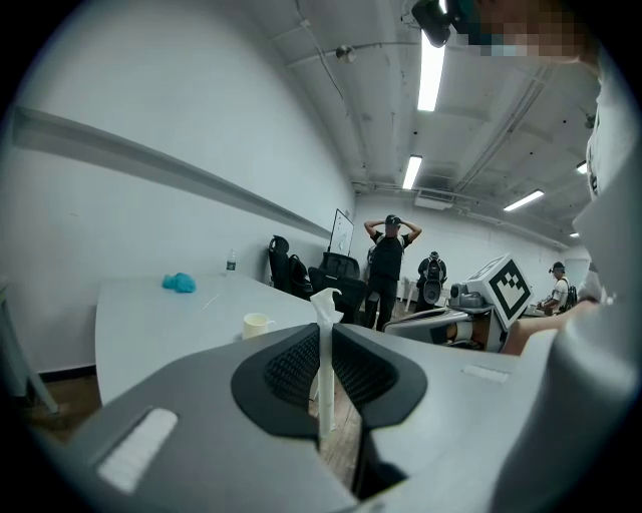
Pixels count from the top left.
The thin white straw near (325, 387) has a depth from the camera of 10.3 centimeters.
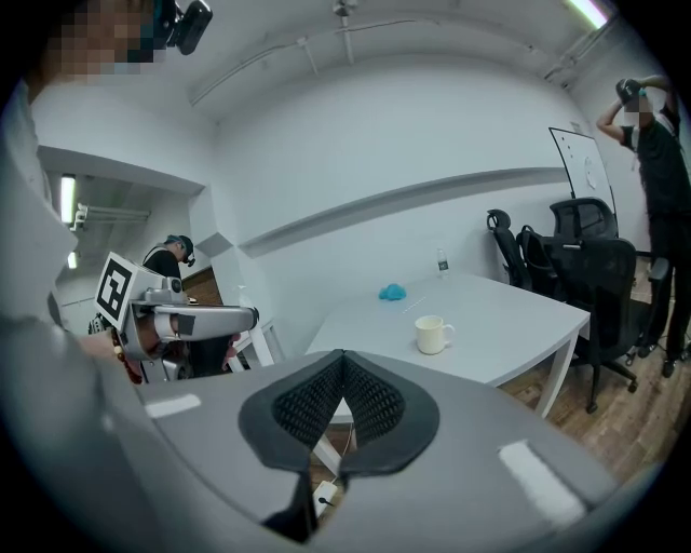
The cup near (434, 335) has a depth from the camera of 41.3 centimeters.
